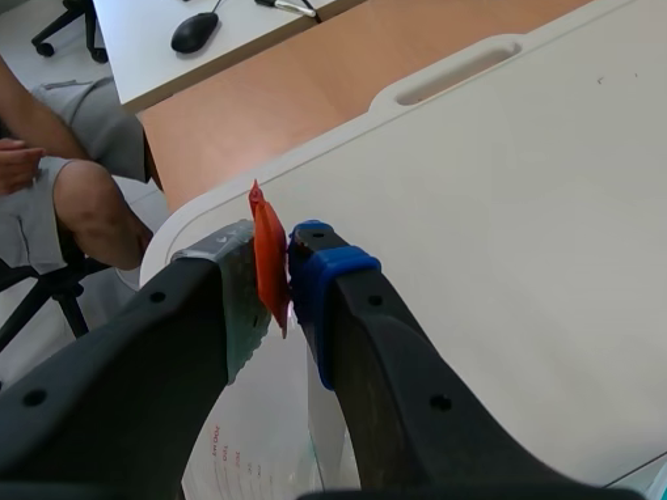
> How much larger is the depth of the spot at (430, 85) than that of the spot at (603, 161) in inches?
Approx. 3.1 inches
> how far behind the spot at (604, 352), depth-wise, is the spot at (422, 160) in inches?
Approx. 3.4 inches
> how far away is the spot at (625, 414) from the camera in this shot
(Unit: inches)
Approx. 9.2 inches
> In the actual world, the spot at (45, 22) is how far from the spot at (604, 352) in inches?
Approx. 115.3 inches
